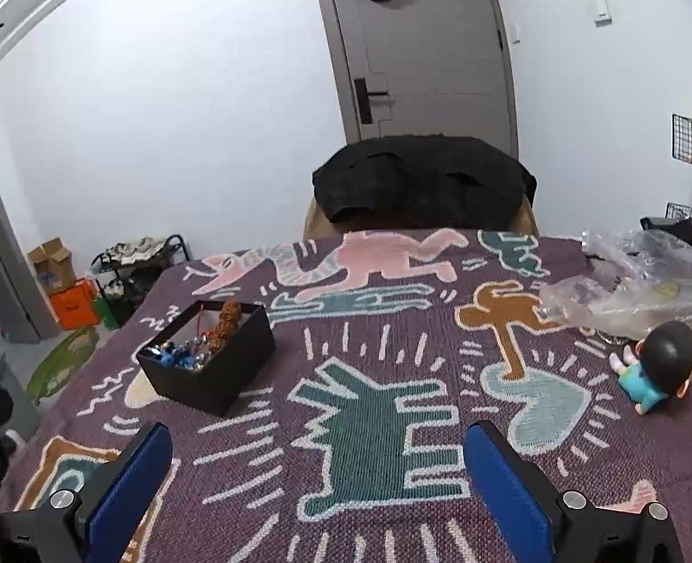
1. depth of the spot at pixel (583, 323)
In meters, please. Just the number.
0.309
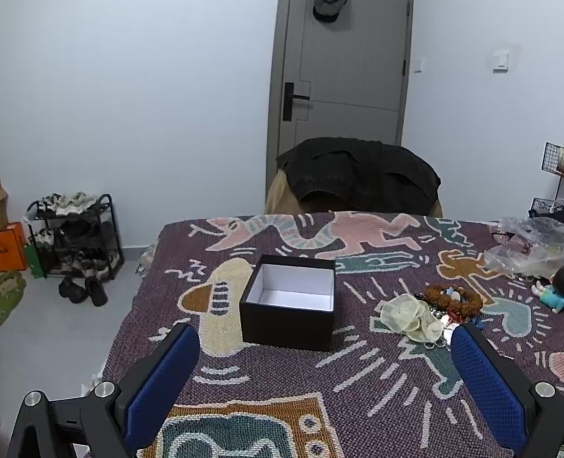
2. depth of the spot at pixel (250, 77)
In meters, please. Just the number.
1.613
